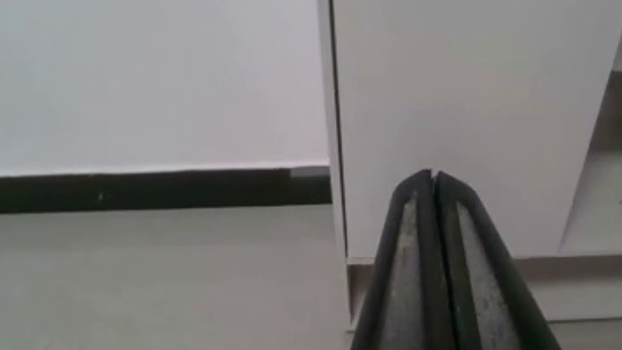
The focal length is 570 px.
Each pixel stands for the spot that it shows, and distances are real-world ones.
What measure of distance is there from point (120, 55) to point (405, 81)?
1.251 feet

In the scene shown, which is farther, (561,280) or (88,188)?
(88,188)

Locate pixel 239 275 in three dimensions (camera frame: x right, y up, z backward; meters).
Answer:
(-0.087, -0.124, -0.701)

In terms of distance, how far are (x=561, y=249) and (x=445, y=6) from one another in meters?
0.283

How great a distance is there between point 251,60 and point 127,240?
28.5 centimetres

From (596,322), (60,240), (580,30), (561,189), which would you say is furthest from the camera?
(60,240)

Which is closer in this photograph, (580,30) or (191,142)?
(580,30)

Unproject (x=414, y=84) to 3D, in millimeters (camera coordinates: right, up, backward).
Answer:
(79, 69, -434)

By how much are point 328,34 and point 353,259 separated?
0.233 meters

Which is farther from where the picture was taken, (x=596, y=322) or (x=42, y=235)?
(x=42, y=235)

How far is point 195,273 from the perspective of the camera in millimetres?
708

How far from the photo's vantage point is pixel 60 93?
710 mm

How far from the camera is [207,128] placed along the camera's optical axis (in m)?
0.728

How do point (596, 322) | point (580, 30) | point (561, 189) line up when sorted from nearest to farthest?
point (580, 30), point (561, 189), point (596, 322)

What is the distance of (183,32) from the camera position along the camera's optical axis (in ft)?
2.167

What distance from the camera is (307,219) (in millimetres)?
762

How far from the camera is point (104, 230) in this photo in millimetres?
773

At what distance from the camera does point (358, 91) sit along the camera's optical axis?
1.443 feet

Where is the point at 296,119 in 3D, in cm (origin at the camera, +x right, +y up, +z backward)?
(-1.7, 6.7, -71.6)

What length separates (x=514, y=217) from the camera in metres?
0.511

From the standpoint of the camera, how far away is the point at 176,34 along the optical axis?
2.173 ft

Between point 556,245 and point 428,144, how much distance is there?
0.182 meters

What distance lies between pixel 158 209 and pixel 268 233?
6.15 inches
